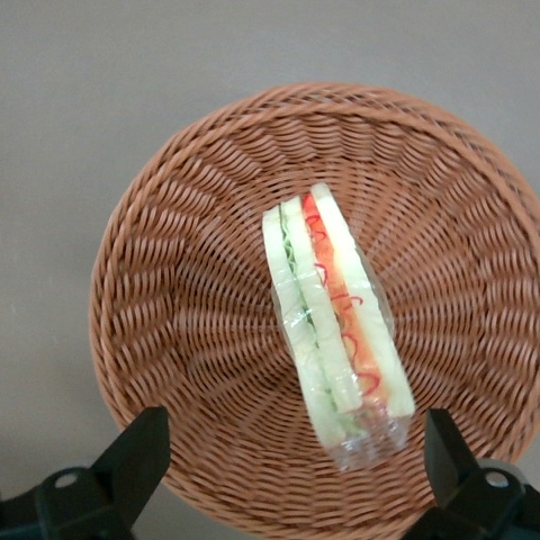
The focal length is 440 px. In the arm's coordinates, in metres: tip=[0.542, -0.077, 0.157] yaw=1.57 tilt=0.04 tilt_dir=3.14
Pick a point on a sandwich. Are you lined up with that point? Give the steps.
Sandwich: at (330, 314)
Spot straight below the gripper: (306, 377)
Error right in the image ~ 0.011 m
Error up in the image ~ 0.027 m
Image right, in the arm's axes = (cos(yaw), sin(yaw)) = (cos(1.57), sin(1.57)) = (0.001, 1.000)
Image up, in the arm's axes = (-sin(yaw), cos(yaw)) = (-1.000, 0.001)
Move = error right * image right + error up * image up = 0.011 * (0.001, 1.000) + 0.027 * (-1.000, 0.001) = (-0.027, 0.011) m
Target = tip + move = (0.542, -0.077) + (-0.027, 0.011) = (0.515, -0.066) m
Distance to move = sqrt((-0.027)**2 + 0.011**2) = 0.029 m
Lined up (within 0.02 m)? 0.029 >= 0.02, so no
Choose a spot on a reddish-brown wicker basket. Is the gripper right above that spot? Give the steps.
Reddish-brown wicker basket: at (195, 282)
Spot straight below the gripper: (306, 377)
Error right in the image ~ -0.082 m
Error up in the image ~ 0.031 m
Image right, in the arm's axes = (cos(yaw), sin(yaw)) = (cos(1.57), sin(1.57)) = (0.001, 1.000)
Image up, in the arm's axes = (-sin(yaw), cos(yaw)) = (-1.000, 0.001)
Move = error right * image right + error up * image up = -0.082 * (0.001, 1.000) + 0.031 * (-1.000, 0.001) = (-0.031, -0.082) m
Target = tip + move = (0.542, -0.077) + (-0.031, -0.082) = (0.511, -0.159) m
Distance to move = sqrt((-0.031)**2 + (-0.082)**2) = 0.088 m
Lined up (within 0.02 m)? 0.088 >= 0.02, so no
